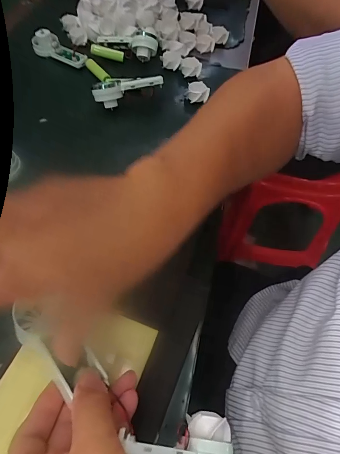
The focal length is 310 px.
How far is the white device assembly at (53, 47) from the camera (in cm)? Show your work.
Opposite edges: (34, 32), (83, 66)
Real size: about 8.9 cm
Size in pixels = sqrt((83 - 34)^2 + (66 - 32)^2) = 60 px
Distance = focal length * real size / size in pixels = 310 * 8.9 / 60 = 46.0 cm
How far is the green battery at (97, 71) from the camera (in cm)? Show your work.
Opposite edges: (86, 58), (108, 79)
Real size: about 4.3 cm
Size in pixels = sqrt((108 - 86)^2 + (79 - 58)^2) = 30 px
Distance = focal length * real size / size in pixels = 310 * 4.3 / 30 = 44.4 cm
